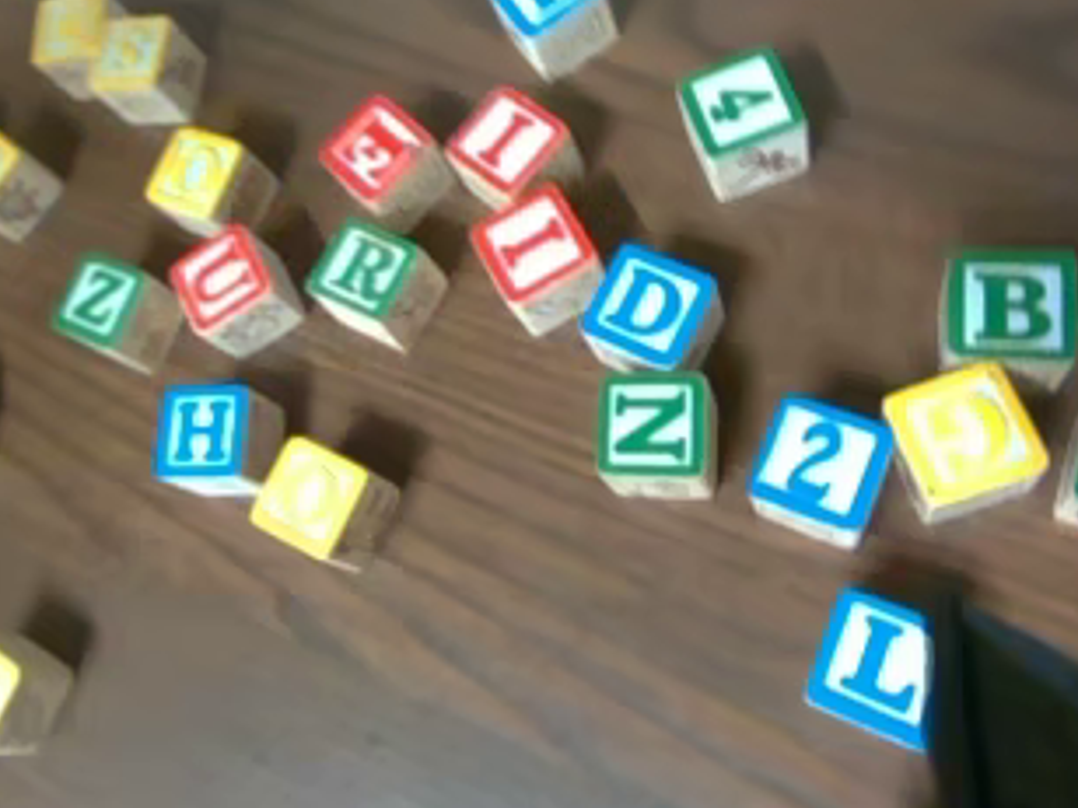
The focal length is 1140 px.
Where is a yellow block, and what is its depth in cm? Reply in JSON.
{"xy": [313, 487], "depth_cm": 34.3}
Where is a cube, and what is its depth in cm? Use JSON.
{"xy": [974, 456], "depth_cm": 28.2}
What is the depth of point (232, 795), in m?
0.352
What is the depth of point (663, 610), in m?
0.326
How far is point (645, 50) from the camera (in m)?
0.386
